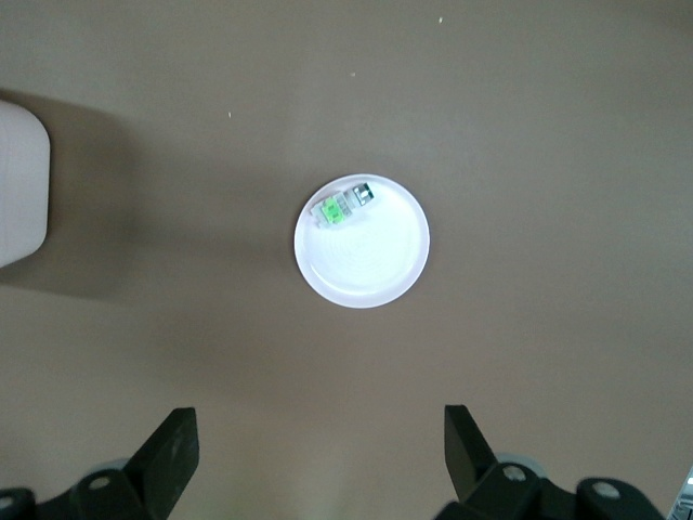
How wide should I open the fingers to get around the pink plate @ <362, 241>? 18.8 centimeters
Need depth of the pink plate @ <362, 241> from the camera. 58.7 centimeters
